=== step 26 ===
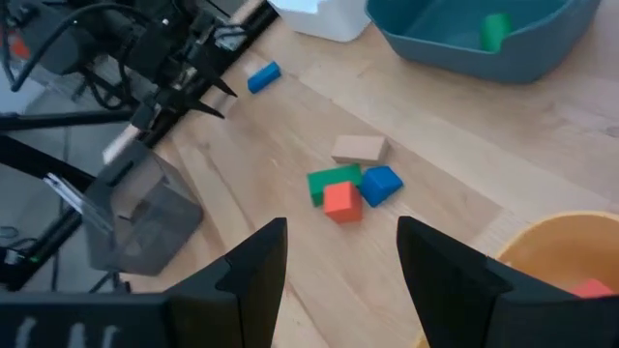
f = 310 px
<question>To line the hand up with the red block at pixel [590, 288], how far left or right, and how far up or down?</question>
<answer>139 millimeters right; 60 millimeters down</answer>
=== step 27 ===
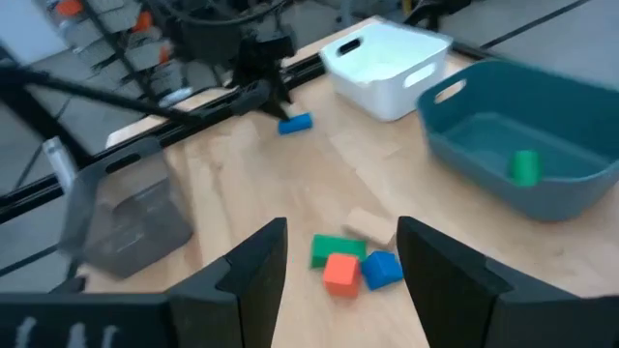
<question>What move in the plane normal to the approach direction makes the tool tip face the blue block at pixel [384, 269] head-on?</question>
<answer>61 millimeters right; 137 millimeters down</answer>
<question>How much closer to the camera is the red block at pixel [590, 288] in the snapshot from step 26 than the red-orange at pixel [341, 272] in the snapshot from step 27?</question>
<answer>137 millimeters</answer>
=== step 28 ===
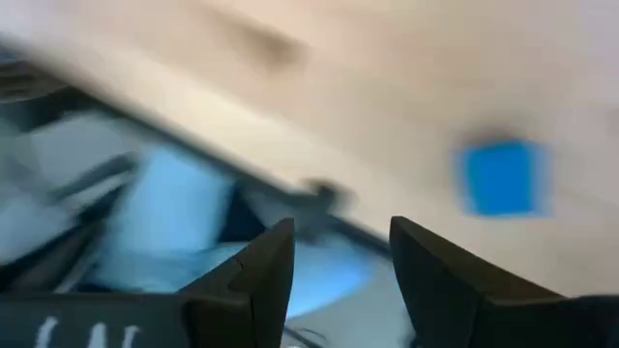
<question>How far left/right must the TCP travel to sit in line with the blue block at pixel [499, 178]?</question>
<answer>80 millimeters right</answer>
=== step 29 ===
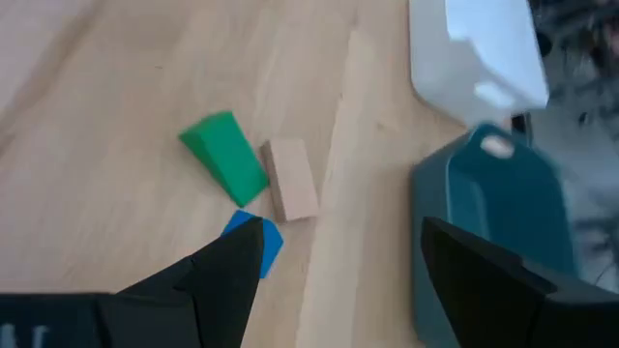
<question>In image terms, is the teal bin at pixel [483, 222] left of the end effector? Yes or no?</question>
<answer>no</answer>
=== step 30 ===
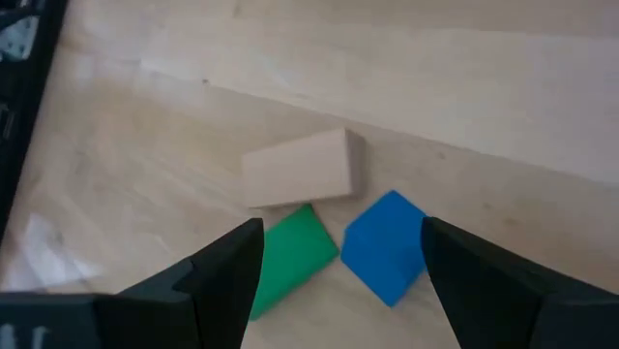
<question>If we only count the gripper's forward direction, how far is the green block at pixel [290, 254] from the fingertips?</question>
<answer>28 millimeters</answer>
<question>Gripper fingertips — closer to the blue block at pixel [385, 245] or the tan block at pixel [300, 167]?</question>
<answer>the blue block</answer>
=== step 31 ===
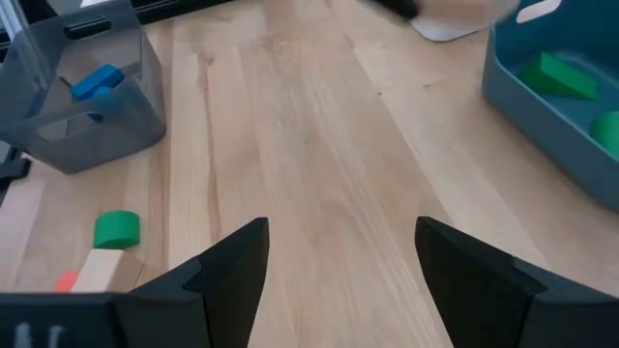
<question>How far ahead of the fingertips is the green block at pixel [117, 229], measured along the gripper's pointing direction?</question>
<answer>138 millimeters</answer>
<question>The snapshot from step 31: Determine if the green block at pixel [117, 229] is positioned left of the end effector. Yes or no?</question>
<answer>yes</answer>
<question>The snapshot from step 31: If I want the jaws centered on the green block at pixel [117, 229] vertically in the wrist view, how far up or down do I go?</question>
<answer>82 millimeters down</answer>
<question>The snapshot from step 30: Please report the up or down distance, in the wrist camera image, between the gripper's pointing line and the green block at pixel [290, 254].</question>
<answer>30 millimeters down</answer>
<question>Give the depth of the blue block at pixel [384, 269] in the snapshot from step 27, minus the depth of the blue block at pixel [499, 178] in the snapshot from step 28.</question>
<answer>155 millimeters</answer>
